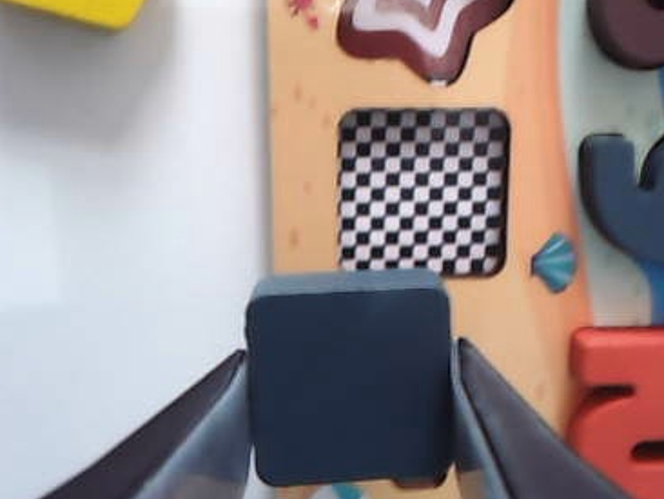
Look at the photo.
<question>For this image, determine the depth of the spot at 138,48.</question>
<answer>6.4 inches or so.</answer>
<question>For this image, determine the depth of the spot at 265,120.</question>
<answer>6.7 inches or so.</answer>
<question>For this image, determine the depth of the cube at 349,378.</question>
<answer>4.6 inches or so.</answer>
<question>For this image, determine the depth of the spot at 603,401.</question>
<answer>6.8 inches or so.</answer>
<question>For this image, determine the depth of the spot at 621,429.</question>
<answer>6.8 inches or so.</answer>
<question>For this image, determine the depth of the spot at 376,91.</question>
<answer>6.4 inches or so.</answer>
